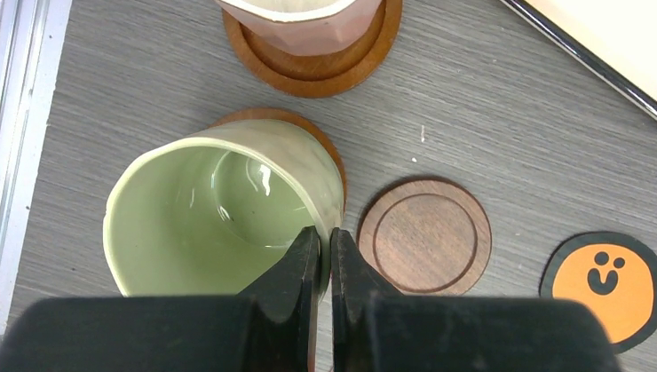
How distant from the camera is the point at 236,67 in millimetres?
249

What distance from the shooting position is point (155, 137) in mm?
259

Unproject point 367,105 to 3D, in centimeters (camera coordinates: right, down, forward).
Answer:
(2.5, -5.2, 25.0)

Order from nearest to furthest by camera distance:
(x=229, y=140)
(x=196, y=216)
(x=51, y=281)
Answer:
(x=229, y=140) → (x=196, y=216) → (x=51, y=281)

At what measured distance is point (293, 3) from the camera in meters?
0.235

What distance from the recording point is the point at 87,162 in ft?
0.866

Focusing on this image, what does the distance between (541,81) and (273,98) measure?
17.1 centimetres

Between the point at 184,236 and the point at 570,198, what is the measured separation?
240 millimetres

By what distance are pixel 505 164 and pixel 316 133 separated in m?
0.126

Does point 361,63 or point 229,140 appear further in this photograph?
point 361,63

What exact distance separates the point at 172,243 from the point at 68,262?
15.8 centimetres

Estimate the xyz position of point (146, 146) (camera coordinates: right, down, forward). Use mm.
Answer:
(-123, -27, 260)

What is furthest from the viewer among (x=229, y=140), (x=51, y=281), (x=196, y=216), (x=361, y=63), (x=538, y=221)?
(x=51, y=281)

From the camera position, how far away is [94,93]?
0.841ft

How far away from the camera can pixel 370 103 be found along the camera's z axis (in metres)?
0.249

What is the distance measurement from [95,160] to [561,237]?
0.323m

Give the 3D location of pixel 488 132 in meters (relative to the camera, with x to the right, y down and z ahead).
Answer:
(0.104, -0.035, 0.248)

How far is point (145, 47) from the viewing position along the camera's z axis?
0.250 metres

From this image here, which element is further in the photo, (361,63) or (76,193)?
(76,193)

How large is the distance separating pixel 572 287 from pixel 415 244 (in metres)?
0.112

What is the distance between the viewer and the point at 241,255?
0.202 m

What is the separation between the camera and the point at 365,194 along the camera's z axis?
0.847 ft

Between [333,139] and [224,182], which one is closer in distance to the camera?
[224,182]
